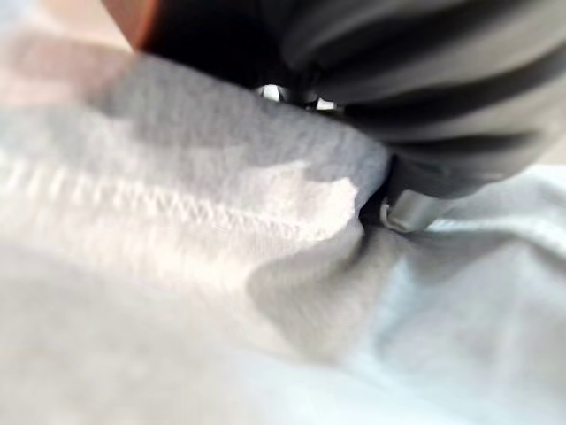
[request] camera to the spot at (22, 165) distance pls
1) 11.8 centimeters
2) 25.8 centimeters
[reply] 1) 11.8 centimeters
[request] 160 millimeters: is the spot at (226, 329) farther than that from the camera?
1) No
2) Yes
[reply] 1) No
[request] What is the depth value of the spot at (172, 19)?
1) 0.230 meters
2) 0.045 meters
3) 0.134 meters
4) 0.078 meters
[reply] 4) 0.078 meters
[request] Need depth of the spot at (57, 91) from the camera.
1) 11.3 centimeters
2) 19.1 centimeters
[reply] 1) 11.3 centimeters
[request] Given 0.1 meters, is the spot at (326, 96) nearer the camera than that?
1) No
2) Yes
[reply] 2) Yes
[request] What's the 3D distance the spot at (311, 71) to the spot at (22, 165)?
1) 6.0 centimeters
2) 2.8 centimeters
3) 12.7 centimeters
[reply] 3) 12.7 centimeters
